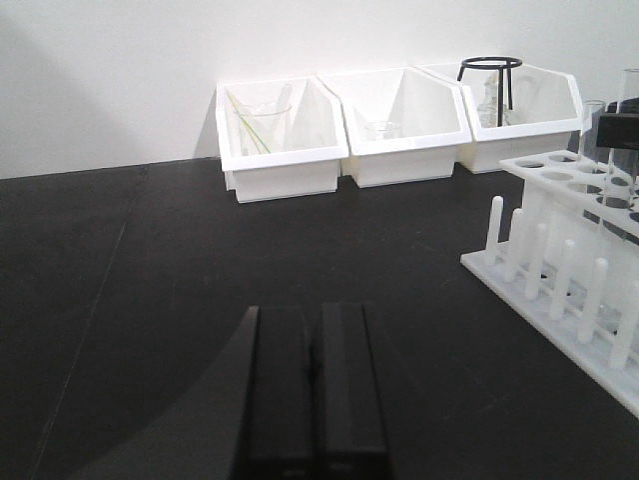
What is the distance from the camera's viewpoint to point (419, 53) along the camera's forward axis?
813 mm

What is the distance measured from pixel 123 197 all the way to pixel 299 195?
0.245 m

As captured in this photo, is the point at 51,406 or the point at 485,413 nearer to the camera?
the point at 485,413

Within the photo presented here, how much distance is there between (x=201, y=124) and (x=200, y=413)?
0.767 meters

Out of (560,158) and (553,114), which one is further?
(553,114)

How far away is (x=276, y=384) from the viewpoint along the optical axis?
0.291 feet

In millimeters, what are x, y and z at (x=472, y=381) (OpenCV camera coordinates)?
(113, 112, 343)

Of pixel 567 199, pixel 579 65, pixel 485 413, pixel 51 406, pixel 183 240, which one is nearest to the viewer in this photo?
pixel 485 413

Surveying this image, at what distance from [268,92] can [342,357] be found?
0.733m

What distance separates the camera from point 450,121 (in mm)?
658

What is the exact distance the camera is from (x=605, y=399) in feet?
1.051

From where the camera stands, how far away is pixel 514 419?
312mm

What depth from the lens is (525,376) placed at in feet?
1.128

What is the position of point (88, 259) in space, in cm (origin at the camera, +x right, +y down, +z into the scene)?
(-23.7, 4.3, 53.3)

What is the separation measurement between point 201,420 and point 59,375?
35.7 centimetres

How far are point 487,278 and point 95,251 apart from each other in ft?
1.342

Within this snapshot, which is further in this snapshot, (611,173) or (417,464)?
(611,173)

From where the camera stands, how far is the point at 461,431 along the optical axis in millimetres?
306

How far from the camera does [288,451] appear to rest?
0.075m

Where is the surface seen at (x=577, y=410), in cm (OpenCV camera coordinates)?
(17.0, 12.1, 31.5)

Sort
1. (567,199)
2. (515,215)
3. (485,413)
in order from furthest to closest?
(515,215)
(567,199)
(485,413)

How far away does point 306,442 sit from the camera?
0.253 ft

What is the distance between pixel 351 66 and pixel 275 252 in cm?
41.5
